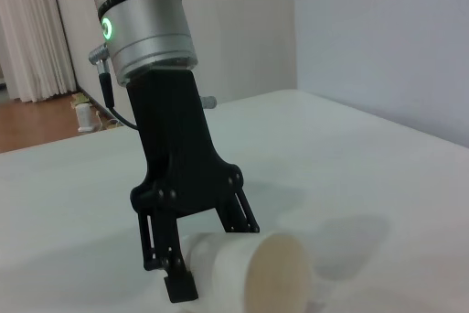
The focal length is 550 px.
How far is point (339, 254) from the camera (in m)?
0.43
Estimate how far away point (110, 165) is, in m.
0.67
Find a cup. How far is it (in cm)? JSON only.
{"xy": [253, 277], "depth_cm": 31.2}
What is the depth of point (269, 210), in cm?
51.1
